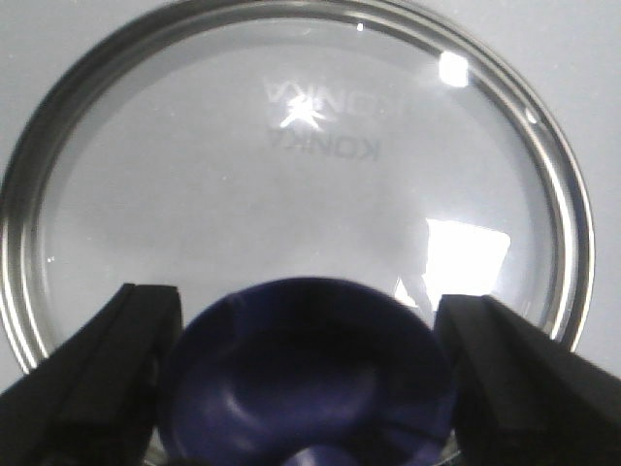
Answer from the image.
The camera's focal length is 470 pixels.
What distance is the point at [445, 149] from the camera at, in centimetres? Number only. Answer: 14
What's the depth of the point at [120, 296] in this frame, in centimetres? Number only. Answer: 10
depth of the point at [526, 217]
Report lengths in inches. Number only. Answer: 6
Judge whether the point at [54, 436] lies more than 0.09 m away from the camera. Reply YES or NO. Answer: NO
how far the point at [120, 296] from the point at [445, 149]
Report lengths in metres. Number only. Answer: 0.10
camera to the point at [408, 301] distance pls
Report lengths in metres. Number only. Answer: 0.16
